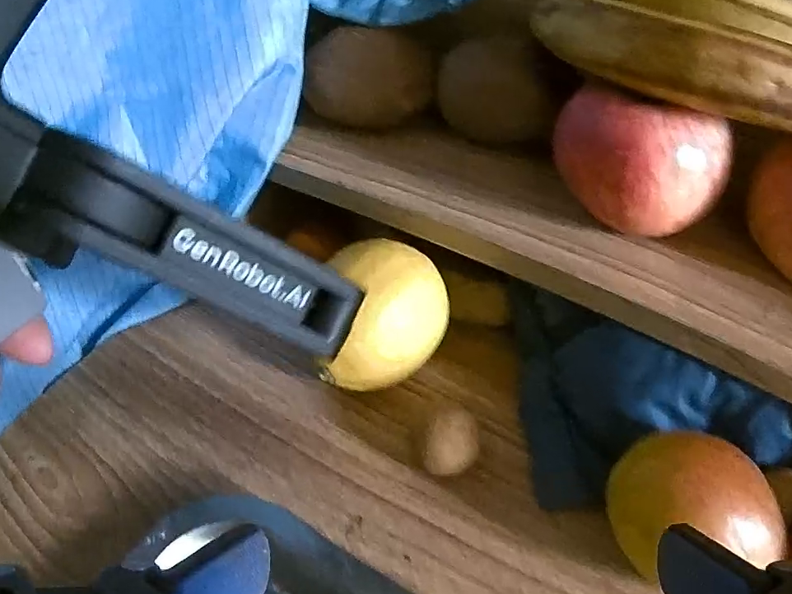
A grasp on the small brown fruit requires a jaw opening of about 2 centimeters.
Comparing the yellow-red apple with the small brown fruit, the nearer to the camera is the yellow-red apple.
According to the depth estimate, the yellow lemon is 22 centimeters from the camera.
